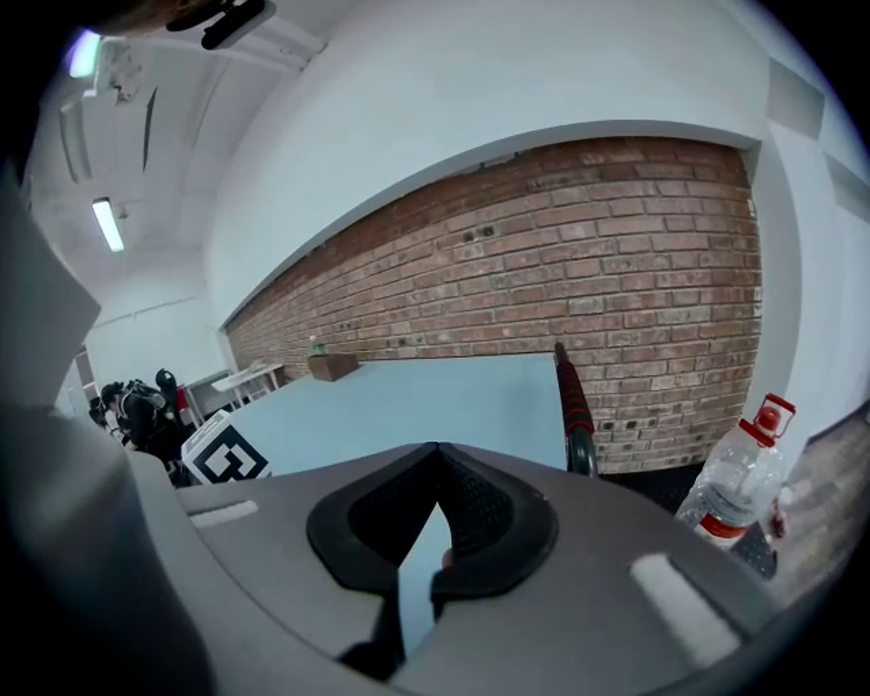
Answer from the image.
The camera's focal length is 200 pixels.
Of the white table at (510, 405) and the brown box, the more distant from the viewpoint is the brown box.
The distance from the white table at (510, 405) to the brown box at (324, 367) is seventy-seven centimetres.
